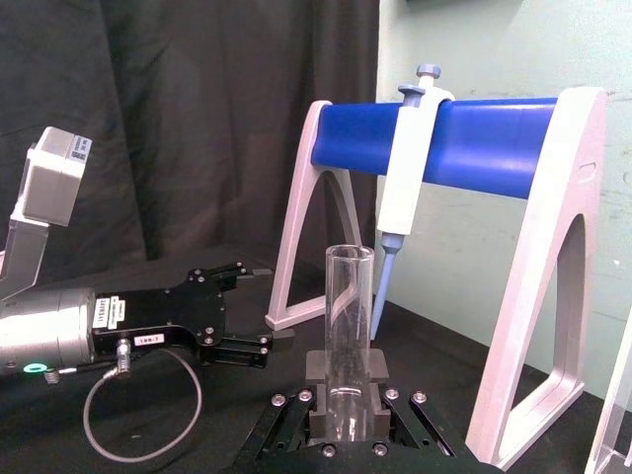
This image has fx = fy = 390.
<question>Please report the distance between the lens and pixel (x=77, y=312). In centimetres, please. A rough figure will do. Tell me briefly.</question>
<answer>The estimated depth of pixel (x=77, y=312) from the camera is 28 centimetres.</answer>
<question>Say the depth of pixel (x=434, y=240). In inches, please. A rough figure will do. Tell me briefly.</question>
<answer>The camera sees pixel (x=434, y=240) at a depth of 34 inches.</answer>
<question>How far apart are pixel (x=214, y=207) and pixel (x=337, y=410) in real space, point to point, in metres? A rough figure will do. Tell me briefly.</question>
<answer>The straight-line distance between pixel (x=214, y=207) and pixel (x=337, y=410) is 0.68 metres.</answer>
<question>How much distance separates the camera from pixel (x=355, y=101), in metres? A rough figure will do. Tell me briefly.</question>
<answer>In camera coordinates, pixel (x=355, y=101) has a depth of 0.81 metres.</answer>
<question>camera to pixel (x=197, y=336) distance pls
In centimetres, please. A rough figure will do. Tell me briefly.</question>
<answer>The distance between the lens and pixel (x=197, y=336) is 30 centimetres.</answer>
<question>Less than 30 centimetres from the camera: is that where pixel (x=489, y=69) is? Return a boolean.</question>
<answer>False</answer>
